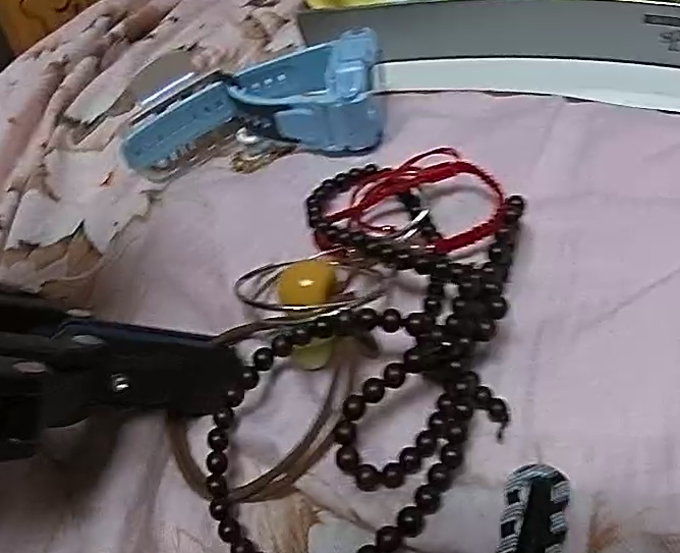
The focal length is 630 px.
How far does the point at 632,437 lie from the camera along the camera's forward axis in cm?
12.1

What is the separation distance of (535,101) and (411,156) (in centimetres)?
5.9

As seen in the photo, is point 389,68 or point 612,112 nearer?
point 612,112

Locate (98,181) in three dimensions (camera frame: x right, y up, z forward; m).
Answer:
(-0.127, 0.056, 0.310)

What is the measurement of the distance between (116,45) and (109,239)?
0.290 meters

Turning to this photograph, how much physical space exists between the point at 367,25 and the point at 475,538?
25.2 cm

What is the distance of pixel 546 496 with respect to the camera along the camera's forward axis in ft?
0.364

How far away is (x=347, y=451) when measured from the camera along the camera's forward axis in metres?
0.139

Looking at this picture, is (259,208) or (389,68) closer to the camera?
(259,208)

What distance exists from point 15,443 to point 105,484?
4.6cm

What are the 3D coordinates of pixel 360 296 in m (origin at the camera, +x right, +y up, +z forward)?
(0.006, -0.006, 0.176)

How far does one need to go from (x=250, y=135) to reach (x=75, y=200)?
0.104 meters

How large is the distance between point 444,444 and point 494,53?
21.2cm

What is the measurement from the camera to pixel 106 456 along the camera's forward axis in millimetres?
162

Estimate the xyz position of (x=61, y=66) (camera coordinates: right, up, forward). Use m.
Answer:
(-0.225, 0.178, 0.446)

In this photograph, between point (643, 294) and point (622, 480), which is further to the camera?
point (643, 294)

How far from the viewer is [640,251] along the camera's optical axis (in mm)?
163

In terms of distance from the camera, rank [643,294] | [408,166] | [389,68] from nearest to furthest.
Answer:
[643,294] → [408,166] → [389,68]

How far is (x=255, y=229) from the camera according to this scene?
0.221 meters

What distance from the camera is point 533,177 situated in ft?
0.658

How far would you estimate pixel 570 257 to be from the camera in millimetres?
168

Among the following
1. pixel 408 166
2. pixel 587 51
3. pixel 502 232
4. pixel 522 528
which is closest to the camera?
pixel 522 528

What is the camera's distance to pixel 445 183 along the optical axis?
211 mm
